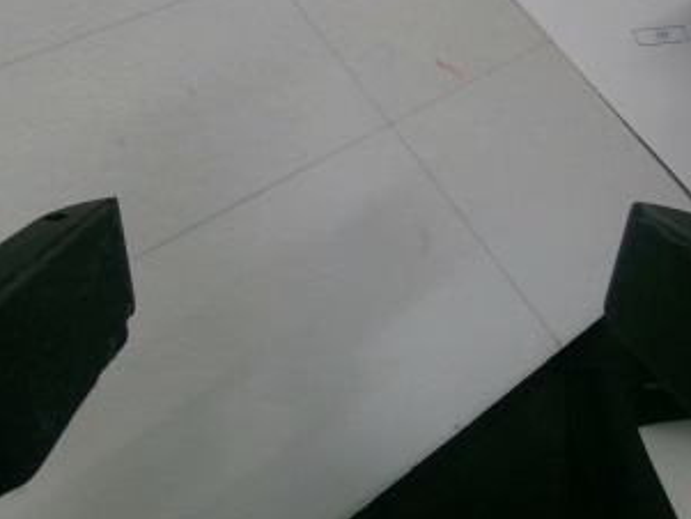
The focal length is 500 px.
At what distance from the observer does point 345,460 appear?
0.154m

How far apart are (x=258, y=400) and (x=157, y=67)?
132 millimetres

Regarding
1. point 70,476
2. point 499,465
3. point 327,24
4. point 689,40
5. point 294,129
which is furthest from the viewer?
point 689,40

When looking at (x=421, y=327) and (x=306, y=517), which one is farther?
(x=421, y=327)

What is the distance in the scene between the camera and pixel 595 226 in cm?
20.1

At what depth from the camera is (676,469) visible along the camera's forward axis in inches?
6.72

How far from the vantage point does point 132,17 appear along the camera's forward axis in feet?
0.649

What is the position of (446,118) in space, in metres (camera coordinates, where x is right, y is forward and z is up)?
(0.041, 0.207, 0.058)

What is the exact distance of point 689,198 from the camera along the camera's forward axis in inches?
8.44

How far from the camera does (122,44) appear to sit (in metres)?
0.193

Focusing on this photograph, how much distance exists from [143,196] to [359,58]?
0.345 feet

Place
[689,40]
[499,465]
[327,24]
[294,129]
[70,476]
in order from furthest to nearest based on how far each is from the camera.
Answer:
[689,40] → [327,24] → [294,129] → [499,465] → [70,476]

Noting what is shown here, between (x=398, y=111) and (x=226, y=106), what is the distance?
6.9 centimetres

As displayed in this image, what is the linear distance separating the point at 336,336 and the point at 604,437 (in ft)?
0.320

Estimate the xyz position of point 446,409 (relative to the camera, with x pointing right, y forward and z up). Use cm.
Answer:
(3.3, 16.6, -5.0)

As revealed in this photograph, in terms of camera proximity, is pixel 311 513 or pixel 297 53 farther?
pixel 297 53

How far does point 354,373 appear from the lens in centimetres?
16.4

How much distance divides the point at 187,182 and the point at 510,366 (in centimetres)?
13.2

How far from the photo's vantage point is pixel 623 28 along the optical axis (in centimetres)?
24.1

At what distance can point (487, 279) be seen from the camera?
0.185 m

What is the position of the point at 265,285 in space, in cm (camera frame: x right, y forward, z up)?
(-2.7, 16.9, -0.9)

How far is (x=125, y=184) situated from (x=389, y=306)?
10.2 centimetres

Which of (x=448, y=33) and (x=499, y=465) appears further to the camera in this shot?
(x=448, y=33)
